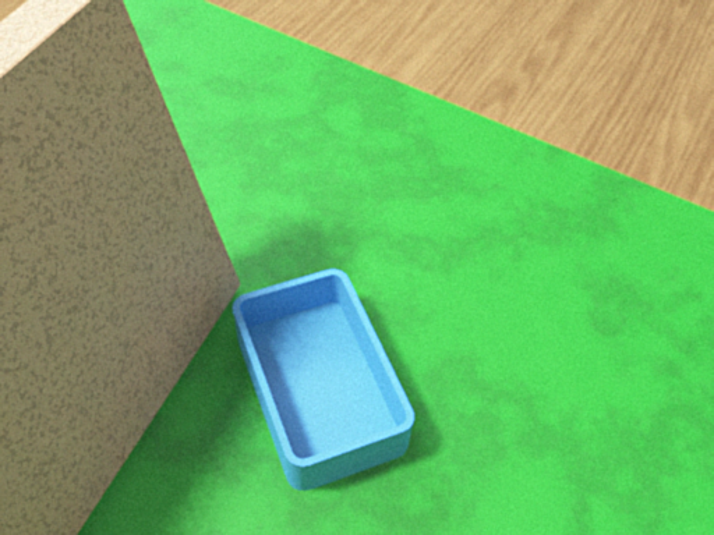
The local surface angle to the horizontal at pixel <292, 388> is 0 degrees.
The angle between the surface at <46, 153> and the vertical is 12 degrees.
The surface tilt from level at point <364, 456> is 90 degrees.
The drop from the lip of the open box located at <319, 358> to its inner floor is 2 cm.
